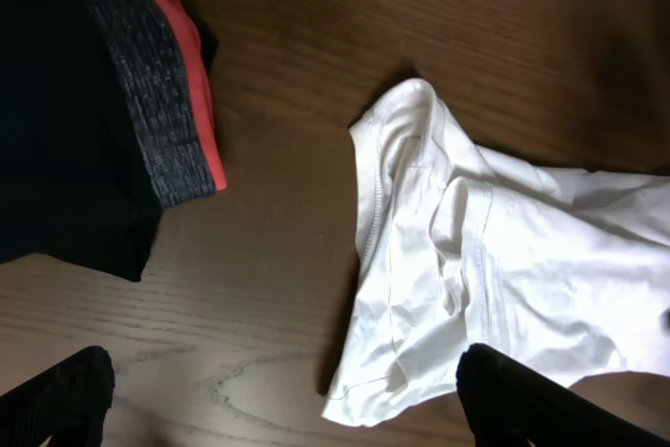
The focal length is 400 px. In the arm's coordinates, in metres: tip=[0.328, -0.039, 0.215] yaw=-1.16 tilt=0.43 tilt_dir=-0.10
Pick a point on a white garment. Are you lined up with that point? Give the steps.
White garment: pixel (520, 255)
Where the gripper would land: (222, 242)
Gap right in the picture ≈ 0.250 m
Gap up in the picture ≈ -0.012 m
Picture right, in the arm's axes = (cos(yaw), sin(yaw)) = (cos(-1.16), sin(-1.16)) = (0.399, -0.917)
Picture up, in the arm's axes = (-sin(yaw), cos(yaw)) = (0.917, 0.399)
Move = gap right × picture right + gap up × picture up = 0.250 × (0.399, -0.917) + (-0.012) × (0.917, 0.399) = (0.089, -0.234) m
Goal = tip + move = (0.328, -0.039) + (0.089, -0.234) = (0.417, -0.273) m
Distance to move = √(0.089² + (-0.234)²) = 0.250 m
Lined up (within 0.02 m)? 0.250 ≥ 0.02, so no
